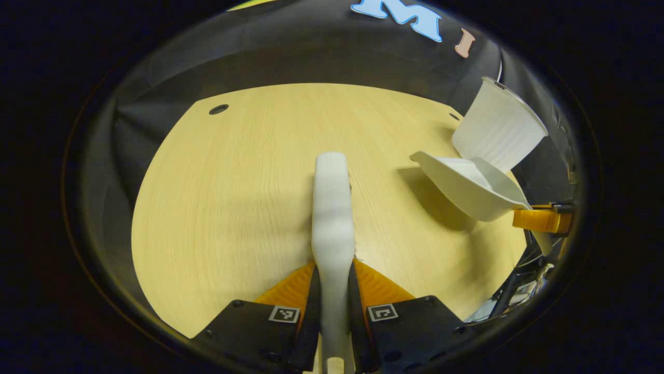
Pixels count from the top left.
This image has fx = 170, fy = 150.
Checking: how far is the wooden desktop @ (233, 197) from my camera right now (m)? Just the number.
0.198

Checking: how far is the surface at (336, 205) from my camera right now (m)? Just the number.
0.140

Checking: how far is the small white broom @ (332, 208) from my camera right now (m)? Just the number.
0.139

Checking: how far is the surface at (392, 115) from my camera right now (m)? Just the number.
0.376

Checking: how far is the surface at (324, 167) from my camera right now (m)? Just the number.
0.164

